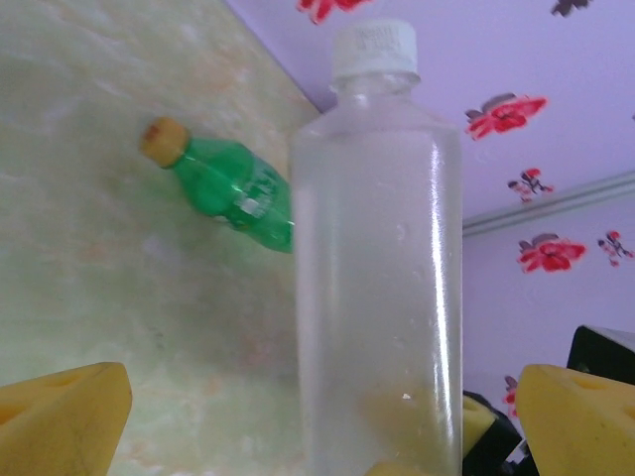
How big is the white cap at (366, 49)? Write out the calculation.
Real span ≈ 2.8 cm
Edge pixels: (335, 50), (416, 48)
Span in the image = √((416 - 335)² + (50 - 48)²) = 81 px
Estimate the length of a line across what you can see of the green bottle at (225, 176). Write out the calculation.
Real span ≈ 5.6 cm
Edge pixels: (206, 213), (242, 146)
Span in the image = √((242 - 206)² + (213 - 146)²) = 76 px
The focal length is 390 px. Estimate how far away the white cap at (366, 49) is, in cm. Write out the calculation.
Distance from the camera = focal length × real span / span in the image = 390 × 2.8 / 81 = 13.5 cm
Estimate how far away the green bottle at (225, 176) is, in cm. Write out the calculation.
Distance from the camera = focal length × real span / span in the image = 390 × 5.6 / 76 = 28.7 cm
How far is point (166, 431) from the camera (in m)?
0.240
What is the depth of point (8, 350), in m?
0.186
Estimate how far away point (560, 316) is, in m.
0.716
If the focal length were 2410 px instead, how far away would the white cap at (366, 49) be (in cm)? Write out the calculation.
Distance from the camera = focal length × real span / span in the image = 2410 × 2.8 / 81 = 83.3 cm
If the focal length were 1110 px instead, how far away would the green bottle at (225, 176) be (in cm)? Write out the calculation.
Distance from the camera = focal length × real span / span in the image = 1110 × 5.6 / 76 = 81.8 cm
